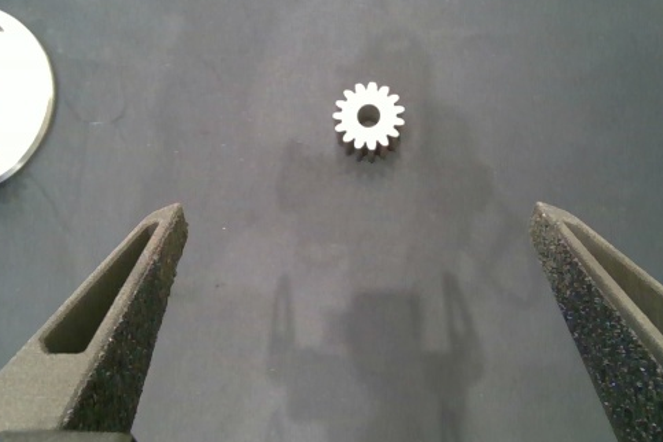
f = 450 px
Teleop here, how wide is the gear at pixel (369, 121) so I can set the jaws?

about 37 millimetres

